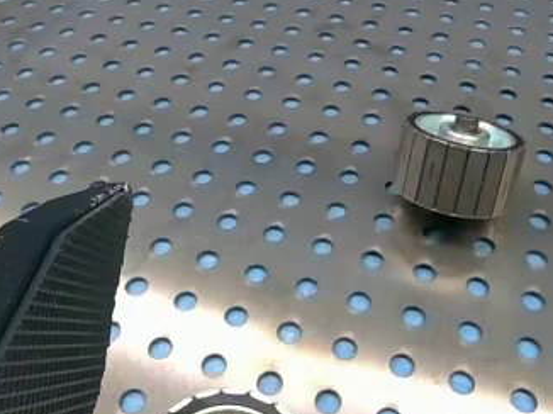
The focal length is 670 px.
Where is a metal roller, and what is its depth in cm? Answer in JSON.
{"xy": [457, 162], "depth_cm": 19.6}
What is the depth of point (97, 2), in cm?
32.2
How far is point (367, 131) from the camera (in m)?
0.252
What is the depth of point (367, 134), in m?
0.250
